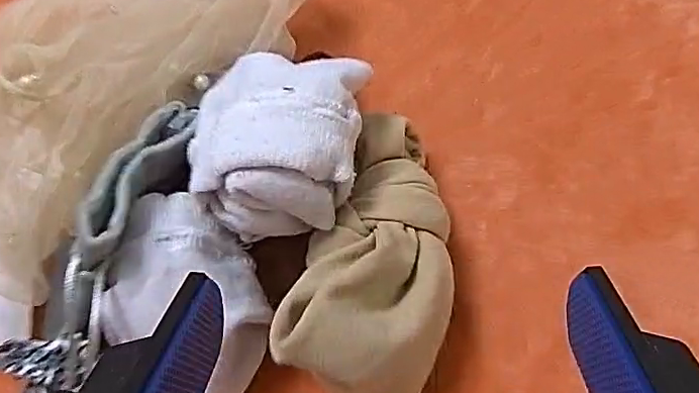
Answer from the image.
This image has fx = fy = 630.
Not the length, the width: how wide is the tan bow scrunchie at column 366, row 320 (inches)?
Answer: 1.8 inches
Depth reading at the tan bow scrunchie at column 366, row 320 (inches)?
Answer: 6.3 inches
